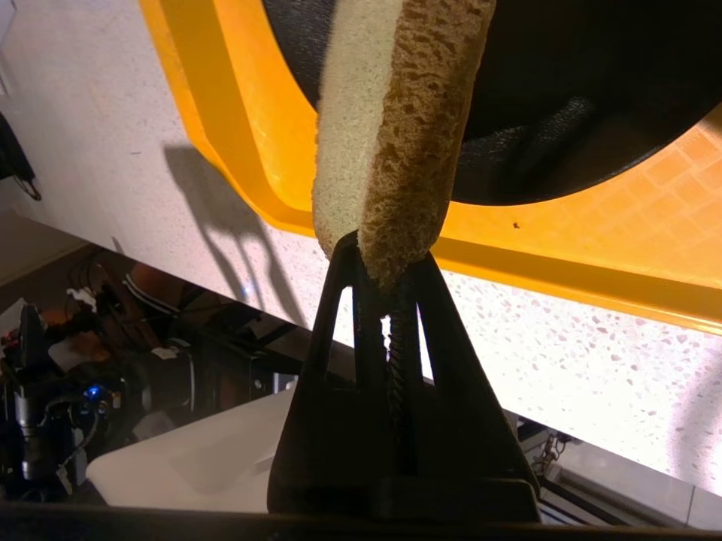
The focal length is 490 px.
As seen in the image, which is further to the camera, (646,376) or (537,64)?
(646,376)

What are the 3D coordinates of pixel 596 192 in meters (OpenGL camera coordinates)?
(0.091, 0.030, -0.193)

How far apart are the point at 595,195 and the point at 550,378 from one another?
11.0cm

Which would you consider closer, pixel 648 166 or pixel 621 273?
pixel 648 166

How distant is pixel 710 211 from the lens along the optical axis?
0.563ft

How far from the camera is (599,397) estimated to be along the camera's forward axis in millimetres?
246

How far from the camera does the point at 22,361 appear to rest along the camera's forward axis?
21.83 inches

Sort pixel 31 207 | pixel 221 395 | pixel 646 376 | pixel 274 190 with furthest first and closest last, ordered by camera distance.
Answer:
pixel 31 207
pixel 221 395
pixel 274 190
pixel 646 376

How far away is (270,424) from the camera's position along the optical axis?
470mm

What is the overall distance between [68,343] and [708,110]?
1571 mm

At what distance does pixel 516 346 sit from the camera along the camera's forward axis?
266 millimetres

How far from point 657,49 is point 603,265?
0.089m

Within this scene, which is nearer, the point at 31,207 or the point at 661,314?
the point at 661,314

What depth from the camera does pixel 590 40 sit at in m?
0.153

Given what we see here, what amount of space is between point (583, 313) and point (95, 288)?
3.637 ft

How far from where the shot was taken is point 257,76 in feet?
0.943

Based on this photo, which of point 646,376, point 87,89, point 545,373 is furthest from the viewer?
point 87,89

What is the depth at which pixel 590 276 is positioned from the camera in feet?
0.679

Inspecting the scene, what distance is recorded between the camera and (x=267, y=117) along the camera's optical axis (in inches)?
11.92

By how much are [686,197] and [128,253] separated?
65.0 cm

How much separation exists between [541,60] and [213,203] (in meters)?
0.311

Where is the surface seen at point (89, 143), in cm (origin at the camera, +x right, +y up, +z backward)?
(-31.7, 14.8, -54.1)

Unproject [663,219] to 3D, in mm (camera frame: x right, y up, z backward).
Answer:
(110, 19, -182)
